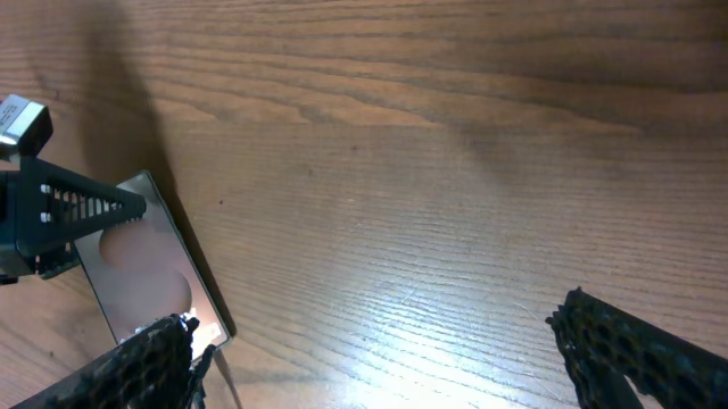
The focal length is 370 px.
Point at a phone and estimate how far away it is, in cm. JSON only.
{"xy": [142, 274], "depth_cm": 29.9}
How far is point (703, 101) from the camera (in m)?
0.182
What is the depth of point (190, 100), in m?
0.315
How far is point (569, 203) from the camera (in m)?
0.204
